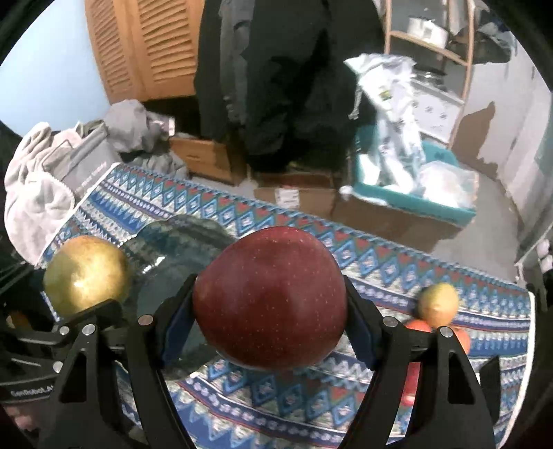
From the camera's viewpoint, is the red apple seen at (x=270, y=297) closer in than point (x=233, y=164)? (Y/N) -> Y.
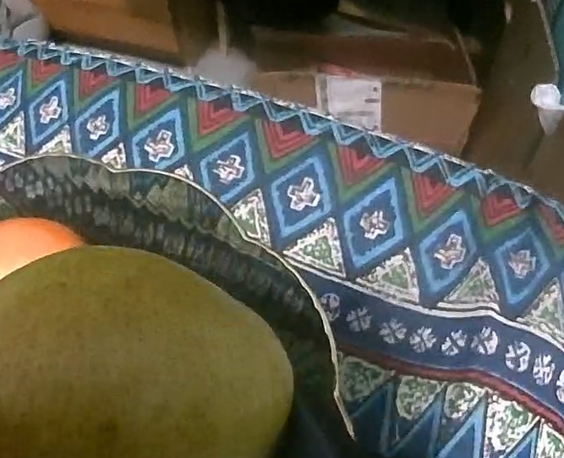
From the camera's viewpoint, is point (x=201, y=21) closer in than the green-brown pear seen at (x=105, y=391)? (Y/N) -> N.
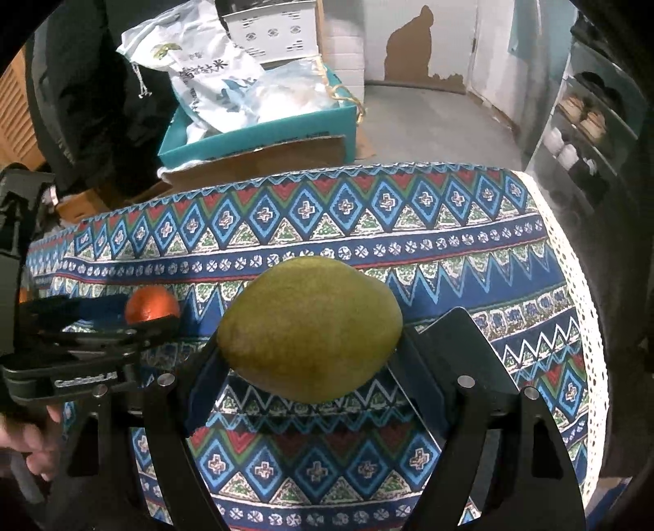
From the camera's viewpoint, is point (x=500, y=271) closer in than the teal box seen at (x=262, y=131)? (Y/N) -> Y.
